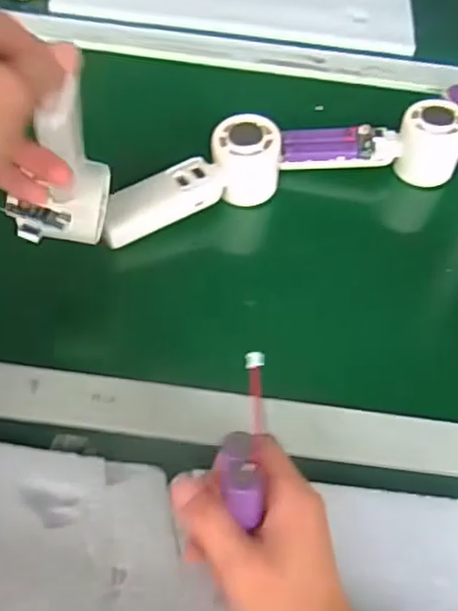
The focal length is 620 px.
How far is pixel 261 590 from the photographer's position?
0.282 m

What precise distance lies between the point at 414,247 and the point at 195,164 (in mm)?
229

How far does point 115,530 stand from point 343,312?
1.154ft

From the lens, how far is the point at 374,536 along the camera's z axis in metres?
0.370

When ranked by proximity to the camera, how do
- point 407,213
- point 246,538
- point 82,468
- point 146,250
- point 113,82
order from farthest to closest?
point 113,82 → point 407,213 → point 146,250 → point 82,468 → point 246,538

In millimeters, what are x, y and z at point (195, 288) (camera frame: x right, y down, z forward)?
(-32, -15, 601)

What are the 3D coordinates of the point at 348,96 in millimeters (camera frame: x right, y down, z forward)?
(118, -203, 638)

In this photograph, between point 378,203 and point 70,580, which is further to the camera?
point 378,203

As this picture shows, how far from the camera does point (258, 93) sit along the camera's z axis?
0.678 meters

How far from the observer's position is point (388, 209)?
60.7cm

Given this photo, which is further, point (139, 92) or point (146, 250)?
point (139, 92)

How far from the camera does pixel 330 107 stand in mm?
647

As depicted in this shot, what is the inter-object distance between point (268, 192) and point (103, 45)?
10.83 inches

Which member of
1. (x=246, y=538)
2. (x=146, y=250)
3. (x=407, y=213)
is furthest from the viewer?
(x=407, y=213)

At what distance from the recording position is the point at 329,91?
25.43 inches

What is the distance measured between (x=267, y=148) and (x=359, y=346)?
219 mm

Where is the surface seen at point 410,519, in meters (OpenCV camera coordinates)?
(0.114, 0.134, 0.375)

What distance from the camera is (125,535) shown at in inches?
13.94

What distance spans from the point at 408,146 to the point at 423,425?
268 millimetres

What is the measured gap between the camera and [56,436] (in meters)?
0.402

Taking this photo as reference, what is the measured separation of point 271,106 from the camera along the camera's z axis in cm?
67.6

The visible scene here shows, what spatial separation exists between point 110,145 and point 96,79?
0.228 feet

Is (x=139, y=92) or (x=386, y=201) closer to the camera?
(x=386, y=201)
